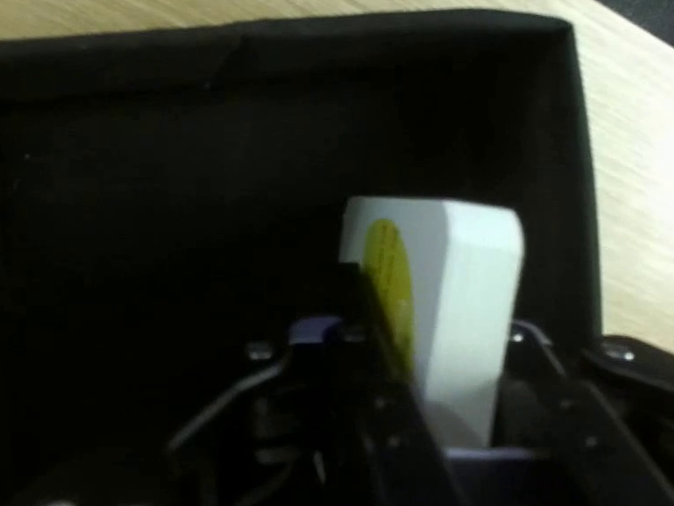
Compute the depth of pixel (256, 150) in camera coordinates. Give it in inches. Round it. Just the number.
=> 8
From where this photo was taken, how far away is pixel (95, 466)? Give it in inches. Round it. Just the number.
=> 4
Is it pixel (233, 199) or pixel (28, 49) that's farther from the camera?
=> pixel (233, 199)
